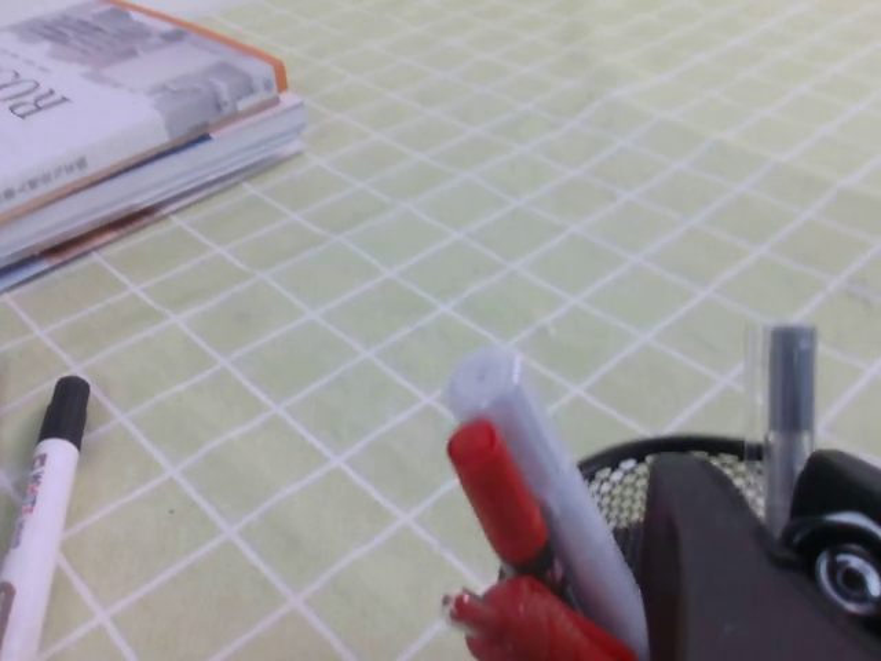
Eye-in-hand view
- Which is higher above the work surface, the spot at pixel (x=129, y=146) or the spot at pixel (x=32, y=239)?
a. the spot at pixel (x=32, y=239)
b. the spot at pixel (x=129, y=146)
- b
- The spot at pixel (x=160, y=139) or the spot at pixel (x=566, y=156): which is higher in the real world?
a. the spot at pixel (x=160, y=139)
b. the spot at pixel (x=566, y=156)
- a
